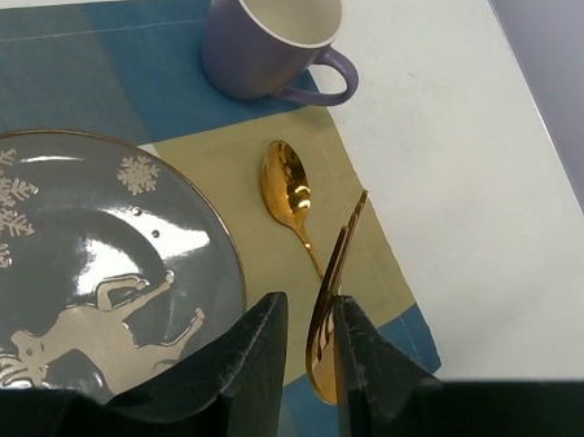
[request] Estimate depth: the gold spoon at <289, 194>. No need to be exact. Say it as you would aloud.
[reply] thirty-nine centimetres
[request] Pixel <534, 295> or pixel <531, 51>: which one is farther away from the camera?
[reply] pixel <531, 51>
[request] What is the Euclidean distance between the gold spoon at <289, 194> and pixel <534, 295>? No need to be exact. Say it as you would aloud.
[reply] thirty centimetres
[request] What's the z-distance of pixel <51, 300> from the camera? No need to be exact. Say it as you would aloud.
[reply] thirty-one centimetres
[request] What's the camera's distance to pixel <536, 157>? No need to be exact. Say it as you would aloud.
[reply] fifty-seven centimetres
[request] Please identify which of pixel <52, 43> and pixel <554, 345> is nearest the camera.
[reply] pixel <52, 43>
